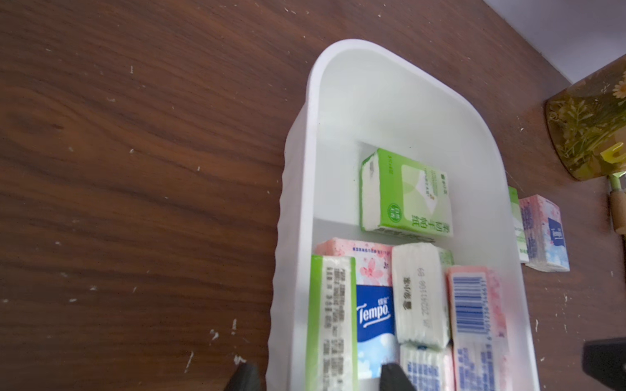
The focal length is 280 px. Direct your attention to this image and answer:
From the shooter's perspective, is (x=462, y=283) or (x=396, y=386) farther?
(x=462, y=283)

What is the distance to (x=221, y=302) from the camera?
0.507 feet

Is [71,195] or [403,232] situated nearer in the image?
[71,195]

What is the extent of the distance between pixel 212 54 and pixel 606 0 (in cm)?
60.0

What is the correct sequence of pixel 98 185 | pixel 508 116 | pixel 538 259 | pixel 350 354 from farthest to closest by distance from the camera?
1. pixel 508 116
2. pixel 538 259
3. pixel 98 185
4. pixel 350 354

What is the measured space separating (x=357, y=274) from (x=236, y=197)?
0.085 m

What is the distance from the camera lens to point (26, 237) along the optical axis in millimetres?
127

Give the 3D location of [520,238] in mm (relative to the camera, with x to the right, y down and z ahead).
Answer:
(196, 38, 254)

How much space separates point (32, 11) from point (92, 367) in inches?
6.47

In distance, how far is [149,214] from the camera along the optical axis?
5.92 inches

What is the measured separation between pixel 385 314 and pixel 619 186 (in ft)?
1.990

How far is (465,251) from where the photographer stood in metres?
0.206

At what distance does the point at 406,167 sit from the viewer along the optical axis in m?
0.203

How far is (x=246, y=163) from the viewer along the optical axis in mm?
183

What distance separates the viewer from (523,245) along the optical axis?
0.255m

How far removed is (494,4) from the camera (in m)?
0.446

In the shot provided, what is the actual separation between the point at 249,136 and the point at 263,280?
0.286ft

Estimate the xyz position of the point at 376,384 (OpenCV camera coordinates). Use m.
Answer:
(0.041, 0.112, 0.172)

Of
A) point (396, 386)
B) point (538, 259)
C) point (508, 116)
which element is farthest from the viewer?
point (508, 116)

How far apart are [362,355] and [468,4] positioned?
46.3 centimetres

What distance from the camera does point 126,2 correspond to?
0.176 meters

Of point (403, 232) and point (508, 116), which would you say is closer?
point (403, 232)

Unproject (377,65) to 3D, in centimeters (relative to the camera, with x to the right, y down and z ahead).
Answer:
(4.0, -7.3, 17.3)
